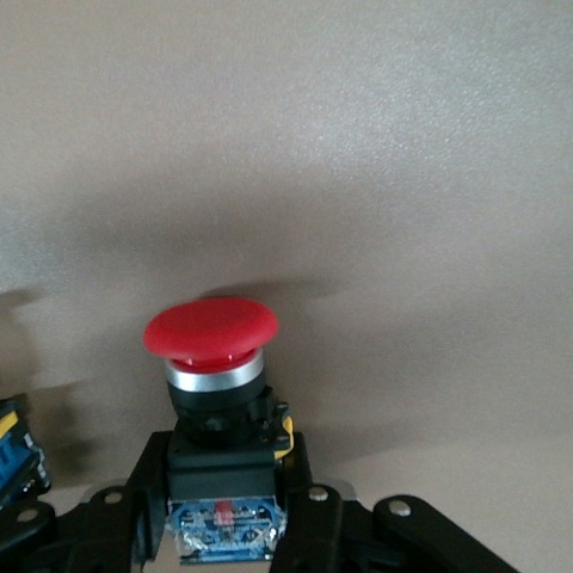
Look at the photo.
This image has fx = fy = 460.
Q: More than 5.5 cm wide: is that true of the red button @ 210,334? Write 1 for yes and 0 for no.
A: 0
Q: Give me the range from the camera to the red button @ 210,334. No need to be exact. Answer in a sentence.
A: From the viewpoint of this photo, the red button @ 210,334 is 13 cm away.
